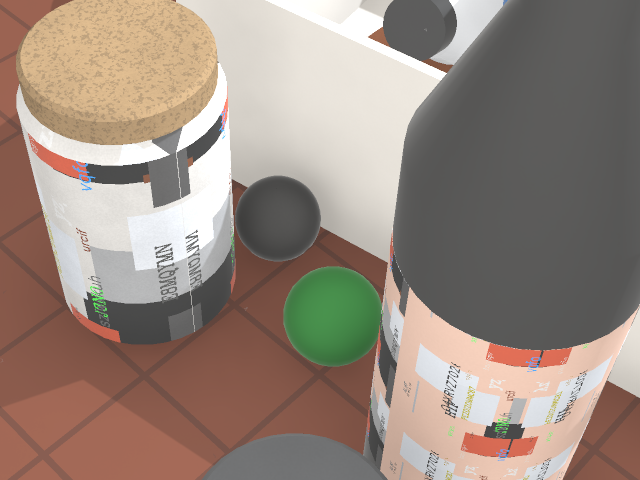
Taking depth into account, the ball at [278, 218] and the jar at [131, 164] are 108 mm apart.
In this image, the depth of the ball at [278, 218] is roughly 466 mm.
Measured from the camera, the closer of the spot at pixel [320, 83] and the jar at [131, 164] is the jar at [131, 164].
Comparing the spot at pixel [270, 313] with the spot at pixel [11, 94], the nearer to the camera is the spot at pixel [270, 313].
